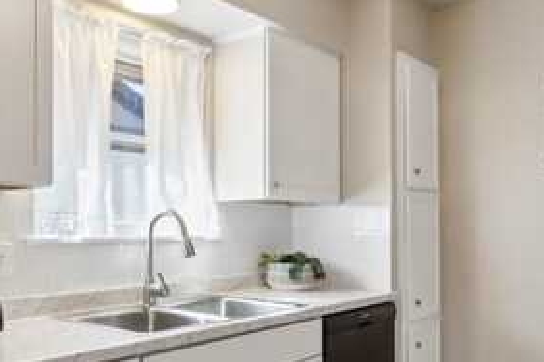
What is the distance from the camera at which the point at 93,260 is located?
2243 millimetres

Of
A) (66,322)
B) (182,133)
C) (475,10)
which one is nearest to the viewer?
(66,322)

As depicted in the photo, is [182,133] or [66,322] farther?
[182,133]

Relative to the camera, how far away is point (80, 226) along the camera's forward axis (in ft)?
7.29

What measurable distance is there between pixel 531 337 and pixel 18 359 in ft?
8.25

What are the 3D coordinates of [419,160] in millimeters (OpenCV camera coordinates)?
(758, -97, 3106)

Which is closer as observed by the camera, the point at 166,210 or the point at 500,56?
the point at 166,210

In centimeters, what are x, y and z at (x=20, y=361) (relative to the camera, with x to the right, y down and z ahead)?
(-60, 43, 133)

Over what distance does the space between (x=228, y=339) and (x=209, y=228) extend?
925mm

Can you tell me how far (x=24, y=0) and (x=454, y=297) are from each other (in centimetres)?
255

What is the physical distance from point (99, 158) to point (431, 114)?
72.0 inches

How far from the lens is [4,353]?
4.63 ft

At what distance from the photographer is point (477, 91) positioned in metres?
3.23

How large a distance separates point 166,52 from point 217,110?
15.4 inches

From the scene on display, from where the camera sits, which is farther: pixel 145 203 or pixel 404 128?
pixel 404 128

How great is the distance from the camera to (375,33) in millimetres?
3065

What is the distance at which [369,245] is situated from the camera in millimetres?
2970

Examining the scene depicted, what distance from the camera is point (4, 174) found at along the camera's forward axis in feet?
5.37

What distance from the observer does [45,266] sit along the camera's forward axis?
6.80 ft

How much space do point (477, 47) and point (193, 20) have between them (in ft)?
5.18

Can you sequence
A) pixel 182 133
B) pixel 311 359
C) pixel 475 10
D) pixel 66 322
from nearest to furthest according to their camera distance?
pixel 66 322, pixel 311 359, pixel 182 133, pixel 475 10

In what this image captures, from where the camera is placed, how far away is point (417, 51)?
325 cm

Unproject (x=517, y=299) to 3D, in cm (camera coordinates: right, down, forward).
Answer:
(124, 61, 301)
